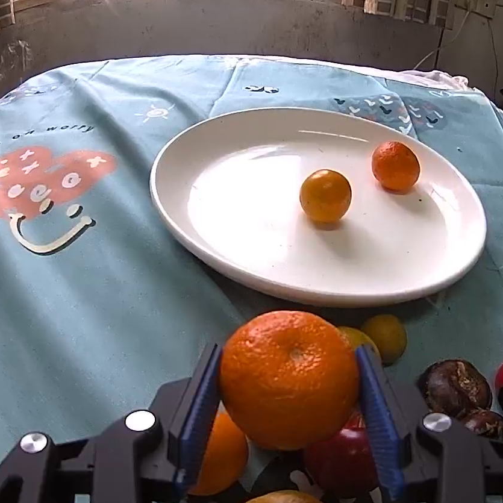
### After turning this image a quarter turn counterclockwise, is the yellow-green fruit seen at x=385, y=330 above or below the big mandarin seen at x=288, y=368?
Above.

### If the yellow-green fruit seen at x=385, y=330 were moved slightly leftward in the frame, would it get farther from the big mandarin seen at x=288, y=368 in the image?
No.

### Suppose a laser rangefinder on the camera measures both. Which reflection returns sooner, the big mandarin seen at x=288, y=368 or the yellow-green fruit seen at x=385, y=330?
The big mandarin.

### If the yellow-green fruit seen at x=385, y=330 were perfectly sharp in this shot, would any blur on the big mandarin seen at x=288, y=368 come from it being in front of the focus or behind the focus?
In front of the focus.

